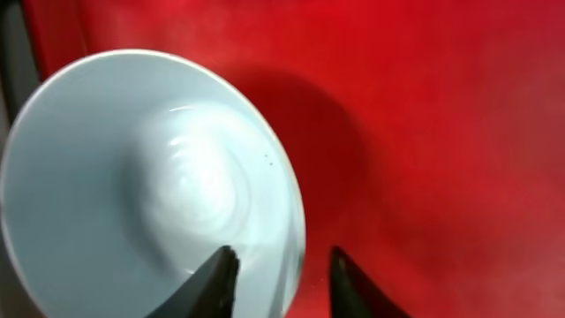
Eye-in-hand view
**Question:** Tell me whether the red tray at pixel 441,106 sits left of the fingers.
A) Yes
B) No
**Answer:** B) No

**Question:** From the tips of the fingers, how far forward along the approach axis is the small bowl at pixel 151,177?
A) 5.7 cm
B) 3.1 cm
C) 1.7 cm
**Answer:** A) 5.7 cm

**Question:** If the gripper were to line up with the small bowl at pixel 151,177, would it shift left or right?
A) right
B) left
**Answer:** B) left

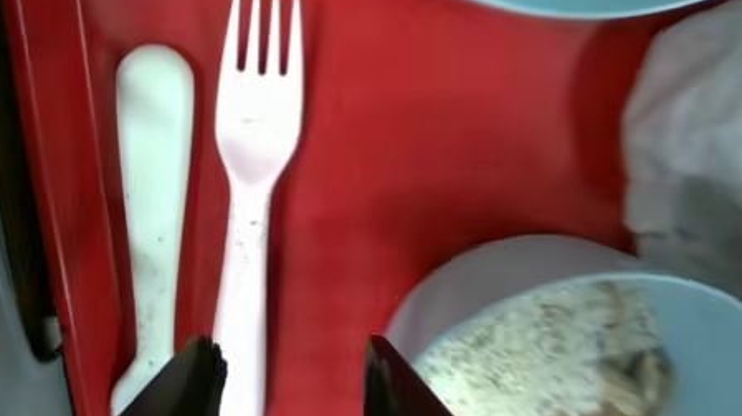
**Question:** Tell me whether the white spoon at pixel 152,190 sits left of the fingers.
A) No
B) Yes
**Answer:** B) Yes

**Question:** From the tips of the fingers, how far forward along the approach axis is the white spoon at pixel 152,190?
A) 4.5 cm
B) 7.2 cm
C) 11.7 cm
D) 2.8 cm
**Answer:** B) 7.2 cm

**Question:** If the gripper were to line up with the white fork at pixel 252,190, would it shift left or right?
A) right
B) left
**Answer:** B) left

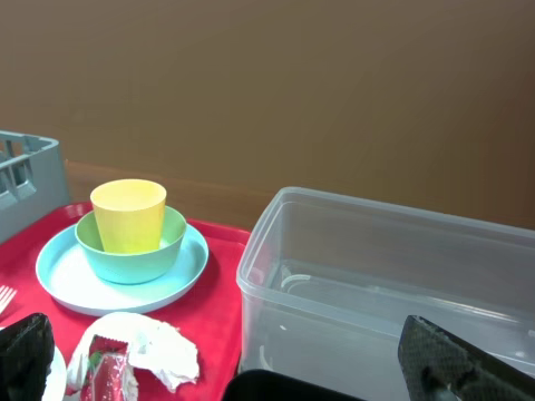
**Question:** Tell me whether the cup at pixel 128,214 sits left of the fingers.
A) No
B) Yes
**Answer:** B) Yes

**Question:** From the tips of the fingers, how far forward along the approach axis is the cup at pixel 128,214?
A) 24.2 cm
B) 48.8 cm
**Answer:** A) 24.2 cm

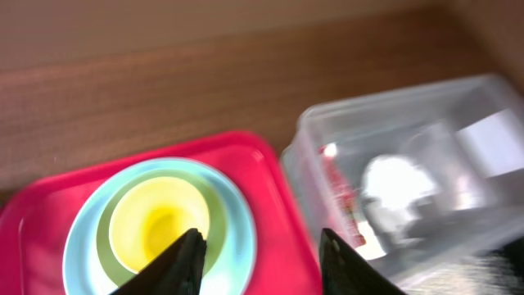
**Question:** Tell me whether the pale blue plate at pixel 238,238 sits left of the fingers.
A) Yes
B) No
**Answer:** A) Yes

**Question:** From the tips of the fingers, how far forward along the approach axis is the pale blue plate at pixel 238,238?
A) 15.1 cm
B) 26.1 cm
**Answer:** A) 15.1 cm

